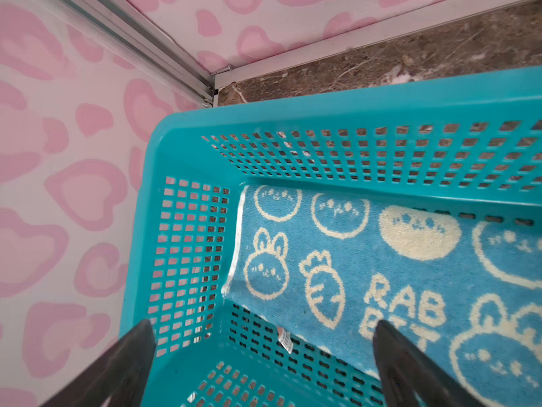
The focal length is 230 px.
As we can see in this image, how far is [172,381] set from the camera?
0.222 meters

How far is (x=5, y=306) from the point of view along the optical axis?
0.609ft

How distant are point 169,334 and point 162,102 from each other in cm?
27.0

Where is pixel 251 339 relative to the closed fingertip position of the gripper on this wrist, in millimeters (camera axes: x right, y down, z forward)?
(-18, 93, 164)

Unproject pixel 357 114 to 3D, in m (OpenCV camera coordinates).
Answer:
(0.046, -0.045, 0.126)

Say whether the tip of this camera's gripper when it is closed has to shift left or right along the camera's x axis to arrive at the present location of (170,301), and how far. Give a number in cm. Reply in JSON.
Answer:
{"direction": "left", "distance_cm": 9.6}

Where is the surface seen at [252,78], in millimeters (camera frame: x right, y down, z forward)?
(-25, -148, 288)

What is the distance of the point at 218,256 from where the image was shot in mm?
273

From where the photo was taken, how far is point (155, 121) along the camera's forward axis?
0.301 metres

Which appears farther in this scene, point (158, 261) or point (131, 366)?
point (158, 261)

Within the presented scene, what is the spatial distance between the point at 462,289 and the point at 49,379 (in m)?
0.370

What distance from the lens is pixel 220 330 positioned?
27.4 centimetres

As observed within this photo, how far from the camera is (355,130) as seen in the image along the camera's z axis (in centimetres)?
14.0

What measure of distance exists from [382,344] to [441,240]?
0.118 m

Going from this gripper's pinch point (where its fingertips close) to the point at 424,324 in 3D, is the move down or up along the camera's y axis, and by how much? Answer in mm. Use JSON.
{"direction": "down", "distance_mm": 34}

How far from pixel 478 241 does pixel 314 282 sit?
0.406 feet

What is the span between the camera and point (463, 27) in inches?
7.68

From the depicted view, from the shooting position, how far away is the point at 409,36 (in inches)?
8.39

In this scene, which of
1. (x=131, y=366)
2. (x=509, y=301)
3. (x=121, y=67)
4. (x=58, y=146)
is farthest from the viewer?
(x=121, y=67)

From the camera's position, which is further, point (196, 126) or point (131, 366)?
point (196, 126)

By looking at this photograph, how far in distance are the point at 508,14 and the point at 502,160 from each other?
0.434ft

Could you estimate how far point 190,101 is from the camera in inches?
13.53

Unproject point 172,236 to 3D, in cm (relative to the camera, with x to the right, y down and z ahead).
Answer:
(-10.2, 3.2, 23.1)

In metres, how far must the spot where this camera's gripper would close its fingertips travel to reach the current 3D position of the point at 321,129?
0.114

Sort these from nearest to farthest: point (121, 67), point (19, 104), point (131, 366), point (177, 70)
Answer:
1. point (131, 366)
2. point (19, 104)
3. point (121, 67)
4. point (177, 70)

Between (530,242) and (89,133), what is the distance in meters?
0.379

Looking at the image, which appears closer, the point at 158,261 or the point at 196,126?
the point at 196,126
